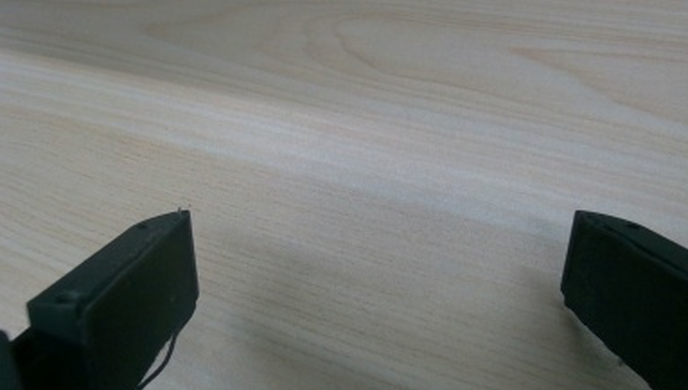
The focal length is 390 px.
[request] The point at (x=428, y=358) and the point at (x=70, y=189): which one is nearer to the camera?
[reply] That would be the point at (x=428, y=358).
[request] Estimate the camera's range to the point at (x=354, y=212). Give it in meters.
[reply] That's 0.121 m.
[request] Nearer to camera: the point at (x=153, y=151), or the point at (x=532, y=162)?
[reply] The point at (x=532, y=162) is nearer the lens.
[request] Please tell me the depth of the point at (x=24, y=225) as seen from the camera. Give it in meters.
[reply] It's about 0.135 m away.
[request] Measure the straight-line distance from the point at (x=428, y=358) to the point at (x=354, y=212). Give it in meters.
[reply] approx 0.046 m
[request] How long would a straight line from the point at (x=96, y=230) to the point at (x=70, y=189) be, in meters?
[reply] About 0.023 m apart.
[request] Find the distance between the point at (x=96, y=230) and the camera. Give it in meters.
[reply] The point at (x=96, y=230) sits about 0.130 m away.
